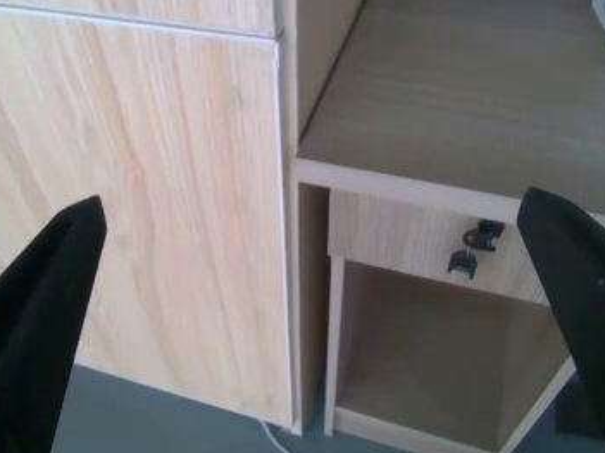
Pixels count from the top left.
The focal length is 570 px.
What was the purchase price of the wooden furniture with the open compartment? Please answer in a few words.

The photo cannot show that.

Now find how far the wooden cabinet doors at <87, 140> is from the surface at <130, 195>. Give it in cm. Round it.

7

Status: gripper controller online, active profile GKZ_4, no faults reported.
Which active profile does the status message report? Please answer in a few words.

GKZ_4

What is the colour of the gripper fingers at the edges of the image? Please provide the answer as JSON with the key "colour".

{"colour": "black"}

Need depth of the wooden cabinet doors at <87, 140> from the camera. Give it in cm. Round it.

52

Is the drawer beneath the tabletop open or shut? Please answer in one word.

Shut

